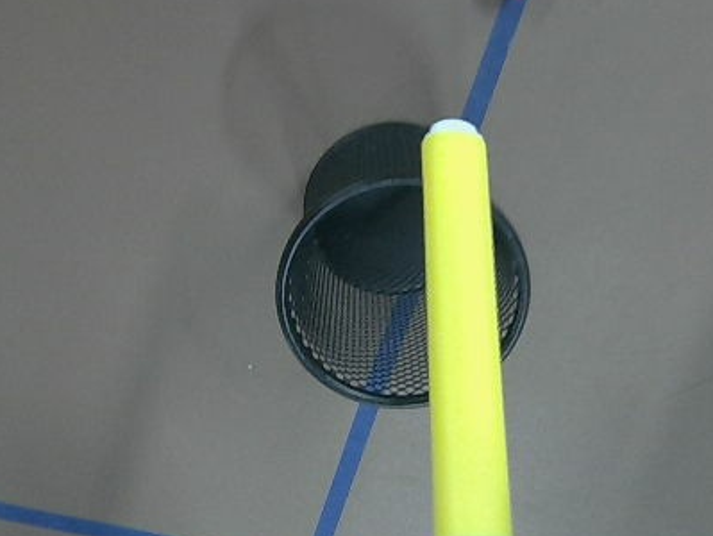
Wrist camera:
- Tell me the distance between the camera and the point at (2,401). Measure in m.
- About 0.420 metres
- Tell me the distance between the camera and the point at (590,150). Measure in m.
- About 0.371 metres
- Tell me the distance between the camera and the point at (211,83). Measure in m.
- About 0.361 metres
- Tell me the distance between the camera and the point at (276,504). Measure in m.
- About 0.444 metres
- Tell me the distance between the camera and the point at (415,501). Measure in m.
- About 0.444 metres
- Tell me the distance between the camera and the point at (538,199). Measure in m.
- About 0.380 metres
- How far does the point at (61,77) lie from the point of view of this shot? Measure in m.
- About 0.361 metres
